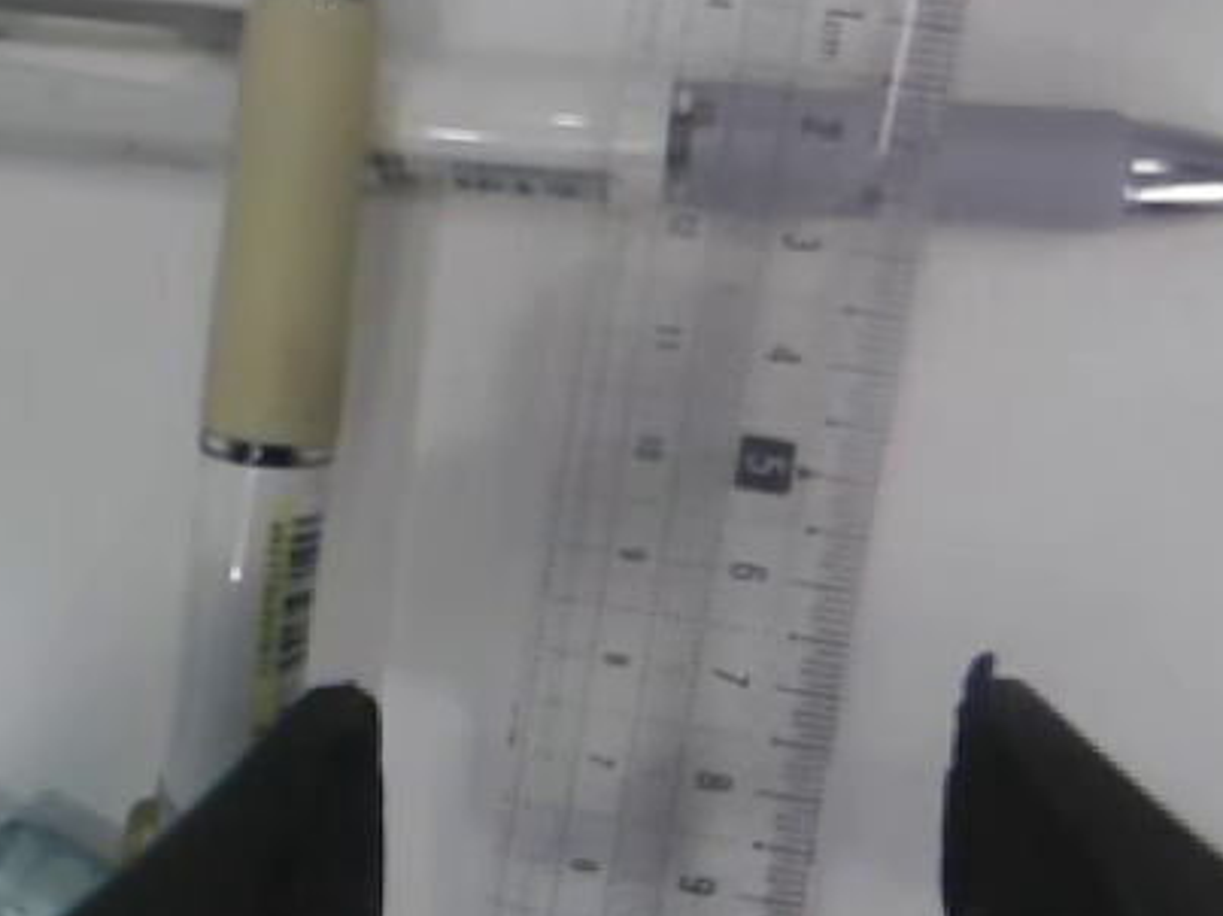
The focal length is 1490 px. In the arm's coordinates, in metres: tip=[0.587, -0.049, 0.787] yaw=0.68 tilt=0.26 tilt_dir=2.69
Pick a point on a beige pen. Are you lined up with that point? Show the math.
Beige pen: pixel (283, 292)
Going straight down, the gripper lands at: (685, 699)
Gap right in the picture ≈ -0.032 m
Gap up in the picture ≈ 0.040 m
Picture right, in the arm's axes = (cos(yaw), sin(yaw)) = (cos(0.68), sin(0.68)) = (0.778, 0.629)
Picture up, in the arm's axes = (-sin(yaw), cos(yaw)) = (-0.629, 0.778)
Move = gap right × picture right + gap up × picture up = -0.032 × (0.778, 0.629) + 0.040 × (-0.629, 0.778) = (-0.050, 0.011) m
Goal = tip + move = (0.587, -0.049) + (-0.050, 0.011) = (0.537, -0.038) m
Distance to move = √((-0.050)² + 0.011²) = 0.051 m
Lined up (within 0.02 m)? 0.051 ≥ 0.02, so no
